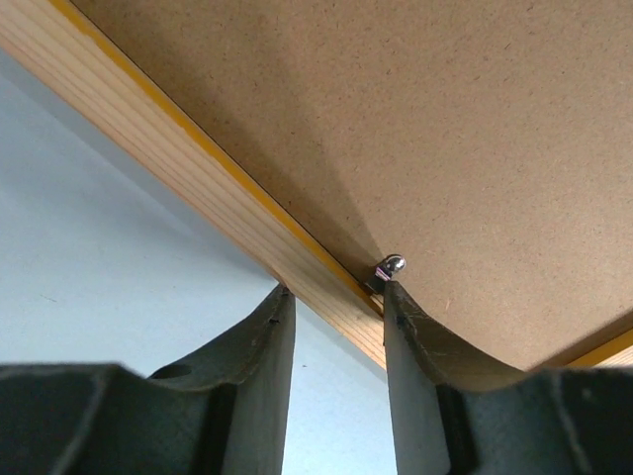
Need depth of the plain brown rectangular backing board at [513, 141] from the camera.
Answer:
about 12.8 centimetres
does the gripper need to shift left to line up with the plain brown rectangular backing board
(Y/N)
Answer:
N
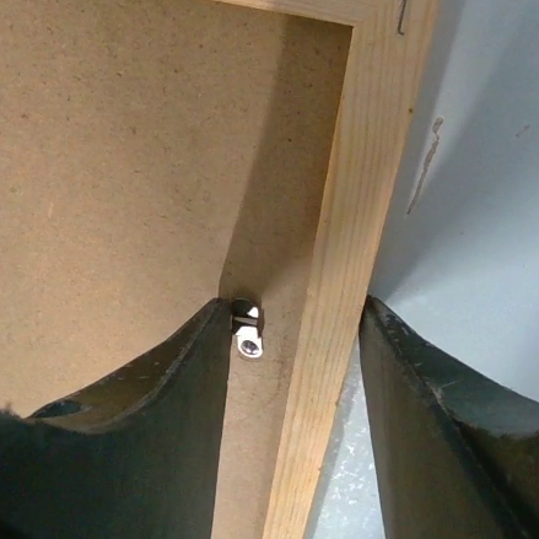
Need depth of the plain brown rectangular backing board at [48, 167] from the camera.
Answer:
about 13.9 centimetres
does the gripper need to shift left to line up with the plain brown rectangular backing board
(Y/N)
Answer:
Y
